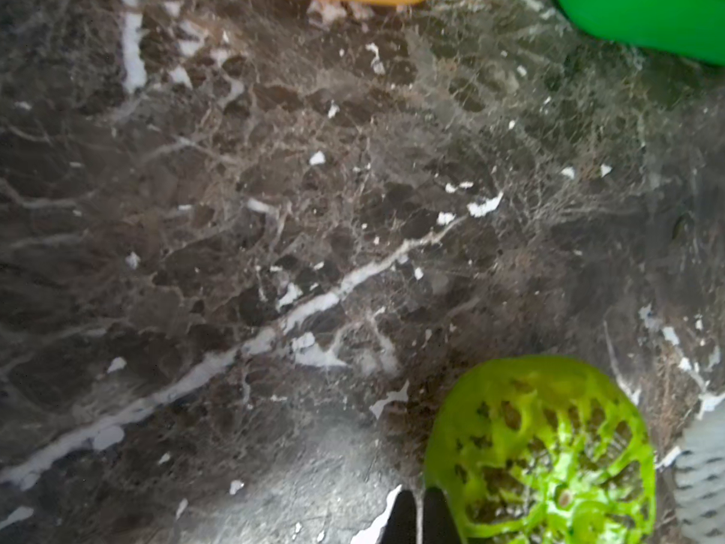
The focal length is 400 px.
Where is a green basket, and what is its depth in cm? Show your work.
Position in the image: (540, 474)
Opposite edges: (425, 480), (655, 475)
Span in the image = √((655 - 425)² + (480 - 475)²) = 230 px
Real span ≈ 7.0 cm
Distance = focal length × real span / span in the image = 400 × 7.0 / 230 = 12.2 cm
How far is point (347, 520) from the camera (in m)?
0.153
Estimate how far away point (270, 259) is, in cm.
14.9
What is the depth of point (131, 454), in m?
0.127
